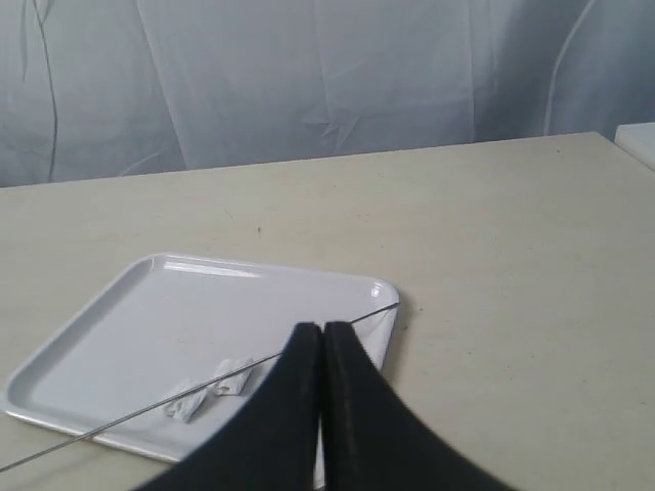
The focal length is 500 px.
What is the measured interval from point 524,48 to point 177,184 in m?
0.523

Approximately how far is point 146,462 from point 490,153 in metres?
0.526

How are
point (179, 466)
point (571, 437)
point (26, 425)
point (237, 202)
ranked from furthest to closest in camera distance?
point (237, 202) > point (26, 425) > point (571, 437) > point (179, 466)

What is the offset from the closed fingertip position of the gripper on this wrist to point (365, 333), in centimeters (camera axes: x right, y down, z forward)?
(3.1, 5.2, 26.8)

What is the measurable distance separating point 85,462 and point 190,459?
1.016 ft

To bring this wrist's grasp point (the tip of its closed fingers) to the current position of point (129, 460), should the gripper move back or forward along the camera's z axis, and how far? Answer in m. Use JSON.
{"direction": "forward", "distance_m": 0.196}

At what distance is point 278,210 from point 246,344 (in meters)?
0.220

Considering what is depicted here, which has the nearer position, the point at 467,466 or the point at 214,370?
the point at 467,466

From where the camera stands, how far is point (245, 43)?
2.444ft

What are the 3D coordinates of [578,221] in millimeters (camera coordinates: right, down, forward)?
(247, -3, 496)

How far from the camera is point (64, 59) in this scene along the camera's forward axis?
0.775m

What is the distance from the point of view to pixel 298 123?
80.6cm

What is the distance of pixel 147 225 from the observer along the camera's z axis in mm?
583

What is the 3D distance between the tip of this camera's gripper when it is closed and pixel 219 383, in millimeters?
263

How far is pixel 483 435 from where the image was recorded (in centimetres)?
30.7

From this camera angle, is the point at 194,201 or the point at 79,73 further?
the point at 79,73

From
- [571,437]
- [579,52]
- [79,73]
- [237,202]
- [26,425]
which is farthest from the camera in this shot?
[79,73]

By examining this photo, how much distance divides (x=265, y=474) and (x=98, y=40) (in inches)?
32.59

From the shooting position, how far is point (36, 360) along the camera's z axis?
1.277ft

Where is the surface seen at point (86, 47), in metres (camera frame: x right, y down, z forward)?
(-0.359, -0.266, 0.763)

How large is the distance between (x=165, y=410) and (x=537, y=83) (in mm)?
674

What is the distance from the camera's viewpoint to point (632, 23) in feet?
2.288

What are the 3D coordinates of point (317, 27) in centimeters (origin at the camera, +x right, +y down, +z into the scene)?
(-1.1, -28.4, 72.6)

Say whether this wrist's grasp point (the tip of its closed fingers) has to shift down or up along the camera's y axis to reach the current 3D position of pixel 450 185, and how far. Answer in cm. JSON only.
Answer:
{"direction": "up", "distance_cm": 7.8}

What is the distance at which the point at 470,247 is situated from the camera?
47.8cm

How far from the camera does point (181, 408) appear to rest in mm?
344
